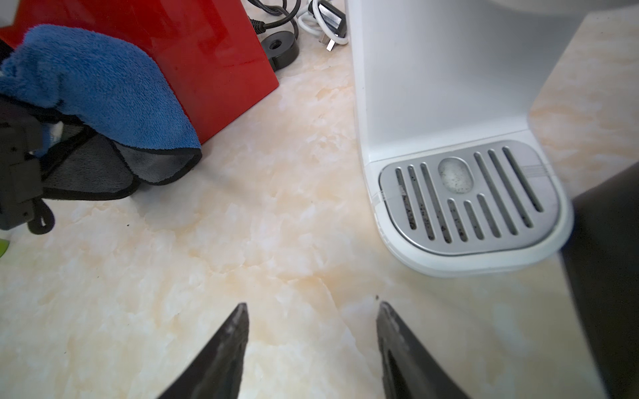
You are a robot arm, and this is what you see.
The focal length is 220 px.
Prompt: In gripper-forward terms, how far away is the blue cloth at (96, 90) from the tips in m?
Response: ~0.118 metres

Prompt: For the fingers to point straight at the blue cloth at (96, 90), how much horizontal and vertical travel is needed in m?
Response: left 0.164 metres; up 0.076 metres

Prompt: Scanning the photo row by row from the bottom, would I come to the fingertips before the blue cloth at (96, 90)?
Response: yes

